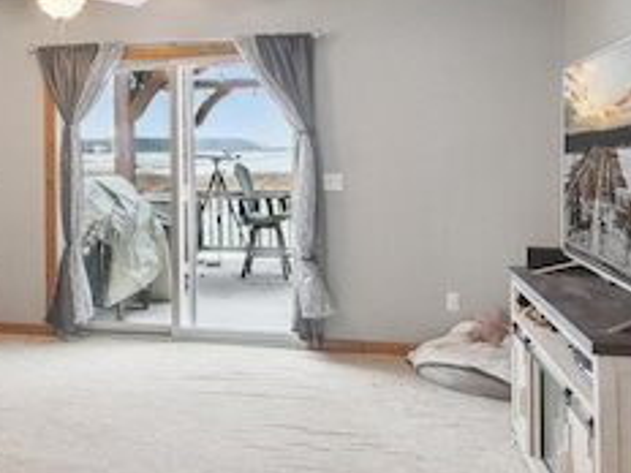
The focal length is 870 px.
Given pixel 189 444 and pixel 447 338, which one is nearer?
pixel 189 444

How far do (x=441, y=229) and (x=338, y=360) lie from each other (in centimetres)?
112

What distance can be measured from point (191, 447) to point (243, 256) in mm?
5217

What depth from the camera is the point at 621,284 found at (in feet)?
10.9

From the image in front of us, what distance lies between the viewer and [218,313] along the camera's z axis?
726cm

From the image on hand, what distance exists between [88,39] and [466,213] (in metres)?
2.95

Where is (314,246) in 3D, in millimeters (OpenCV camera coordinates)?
(-39, 71, 6163)

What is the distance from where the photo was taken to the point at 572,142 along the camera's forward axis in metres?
4.06

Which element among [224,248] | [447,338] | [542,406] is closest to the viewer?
[542,406]

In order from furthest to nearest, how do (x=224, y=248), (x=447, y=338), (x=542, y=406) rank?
1. (x=224, y=248)
2. (x=447, y=338)
3. (x=542, y=406)

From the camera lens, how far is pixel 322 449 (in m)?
3.98

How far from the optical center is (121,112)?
681cm

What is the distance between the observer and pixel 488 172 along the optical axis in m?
6.18

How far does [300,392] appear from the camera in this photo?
16.5ft

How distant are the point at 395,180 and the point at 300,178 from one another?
63 cm

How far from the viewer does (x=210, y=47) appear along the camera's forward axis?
6.41 metres

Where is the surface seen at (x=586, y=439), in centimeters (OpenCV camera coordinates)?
(76, 60, 277)

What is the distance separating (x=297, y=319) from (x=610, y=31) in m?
2.58

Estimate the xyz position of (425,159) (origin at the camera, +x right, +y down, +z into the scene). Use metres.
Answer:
(0.68, -0.51, 6.22)

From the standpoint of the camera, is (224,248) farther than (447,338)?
Yes

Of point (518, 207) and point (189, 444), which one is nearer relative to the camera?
point (189, 444)

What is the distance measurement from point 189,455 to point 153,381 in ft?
4.62

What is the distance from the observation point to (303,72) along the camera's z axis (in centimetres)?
616
